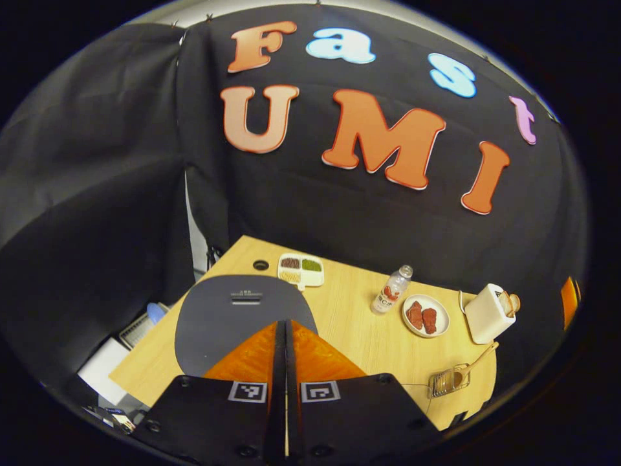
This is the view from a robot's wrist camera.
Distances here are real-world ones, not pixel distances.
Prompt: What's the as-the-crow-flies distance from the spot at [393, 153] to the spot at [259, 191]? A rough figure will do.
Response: About 53cm.

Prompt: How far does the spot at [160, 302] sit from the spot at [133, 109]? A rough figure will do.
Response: Estimated: 108cm.

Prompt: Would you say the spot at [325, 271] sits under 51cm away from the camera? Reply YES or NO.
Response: NO

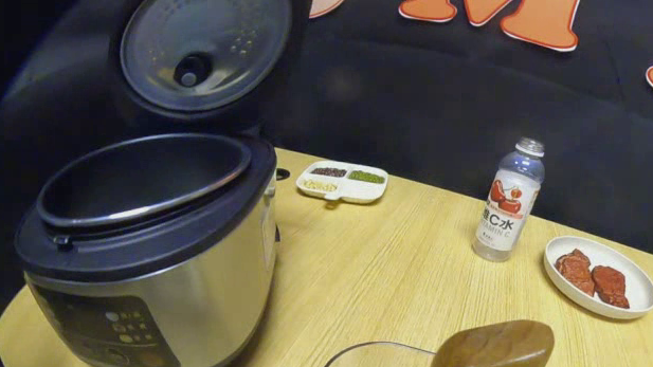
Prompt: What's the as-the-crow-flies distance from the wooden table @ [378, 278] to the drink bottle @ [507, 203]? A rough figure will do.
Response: About 20cm.

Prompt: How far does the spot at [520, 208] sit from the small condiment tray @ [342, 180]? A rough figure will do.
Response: Estimated: 32cm.

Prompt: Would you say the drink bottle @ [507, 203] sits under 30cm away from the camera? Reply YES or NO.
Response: NO

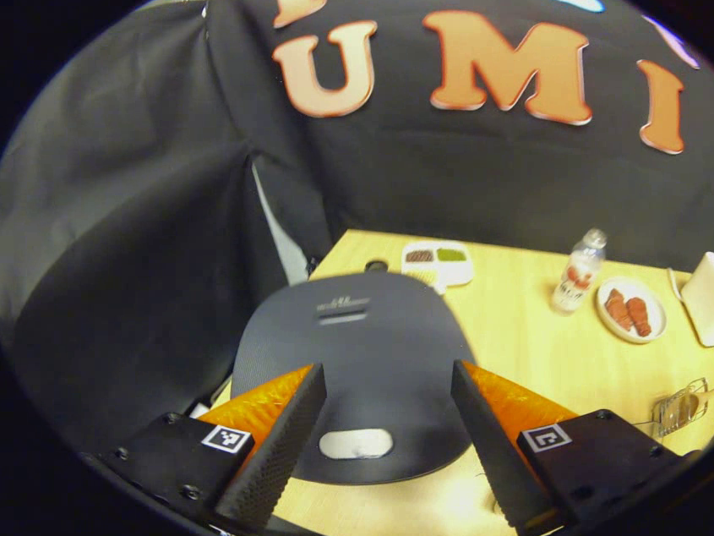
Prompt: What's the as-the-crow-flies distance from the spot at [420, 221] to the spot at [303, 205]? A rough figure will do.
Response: About 45cm.

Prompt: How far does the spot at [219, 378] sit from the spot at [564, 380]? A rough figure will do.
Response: Estimated: 104cm.

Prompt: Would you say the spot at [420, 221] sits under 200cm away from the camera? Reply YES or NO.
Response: YES

